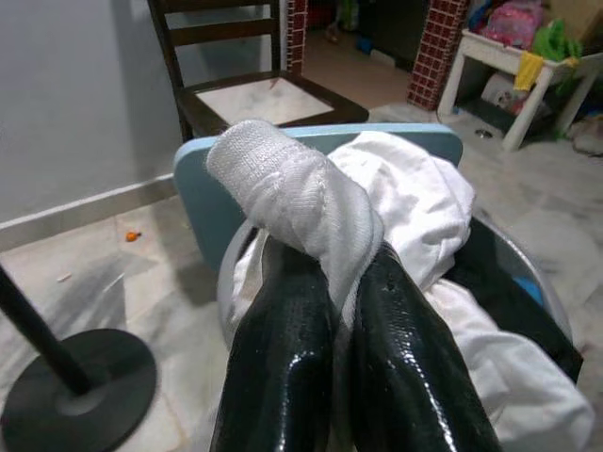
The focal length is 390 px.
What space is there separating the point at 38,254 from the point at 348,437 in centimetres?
132.9

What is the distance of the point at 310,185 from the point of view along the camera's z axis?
0.236 ft

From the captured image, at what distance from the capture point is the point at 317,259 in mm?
72

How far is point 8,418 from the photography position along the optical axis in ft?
2.65

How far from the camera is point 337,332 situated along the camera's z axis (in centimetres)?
6.6

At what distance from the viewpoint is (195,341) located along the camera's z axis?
0.96 meters

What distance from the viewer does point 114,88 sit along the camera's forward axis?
3.414ft

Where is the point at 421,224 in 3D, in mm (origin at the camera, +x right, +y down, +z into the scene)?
(113, -1, 361)

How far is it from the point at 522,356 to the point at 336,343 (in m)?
0.24

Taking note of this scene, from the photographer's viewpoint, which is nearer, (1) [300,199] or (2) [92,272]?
(1) [300,199]

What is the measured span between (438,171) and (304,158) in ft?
1.22

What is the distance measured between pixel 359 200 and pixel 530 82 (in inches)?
73.91

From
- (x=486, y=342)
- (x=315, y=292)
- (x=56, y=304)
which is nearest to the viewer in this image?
(x=315, y=292)

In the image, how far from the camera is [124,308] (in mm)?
1016

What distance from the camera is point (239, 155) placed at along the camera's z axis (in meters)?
0.08

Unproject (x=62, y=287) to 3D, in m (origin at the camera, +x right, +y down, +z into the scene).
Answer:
(-0.669, 0.174, 1.048)

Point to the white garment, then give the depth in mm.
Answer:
(283, 179), 74 mm
